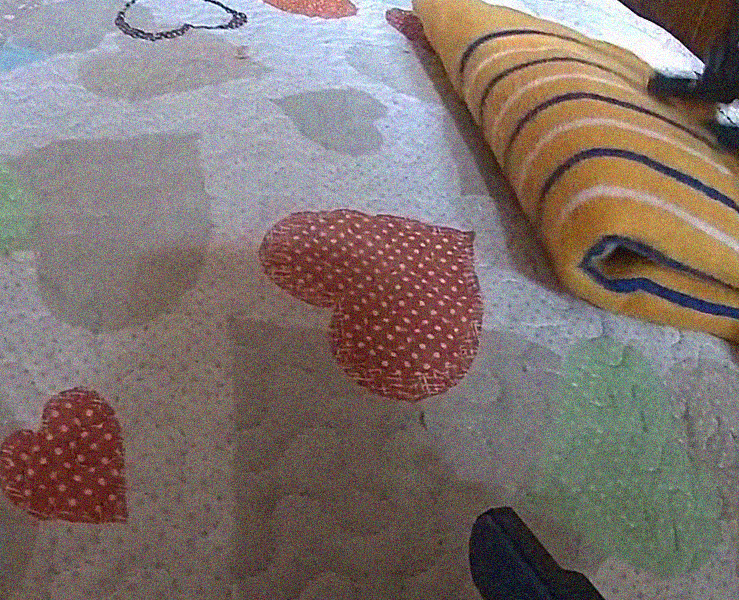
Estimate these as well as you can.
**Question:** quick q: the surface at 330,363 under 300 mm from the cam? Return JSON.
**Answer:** {"value": true}

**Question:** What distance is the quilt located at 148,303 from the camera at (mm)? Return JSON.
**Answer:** {"value_mm": 184}

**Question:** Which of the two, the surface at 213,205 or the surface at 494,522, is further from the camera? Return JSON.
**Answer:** {"value": "surface at 213,205"}

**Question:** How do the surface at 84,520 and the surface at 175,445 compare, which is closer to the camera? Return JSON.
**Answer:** {"value": "surface at 84,520"}

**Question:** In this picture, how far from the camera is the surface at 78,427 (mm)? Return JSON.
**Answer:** {"value_mm": 144}

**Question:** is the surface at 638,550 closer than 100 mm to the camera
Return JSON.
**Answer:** {"value": false}

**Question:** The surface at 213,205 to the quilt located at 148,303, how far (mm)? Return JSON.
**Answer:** {"value_mm": 60}

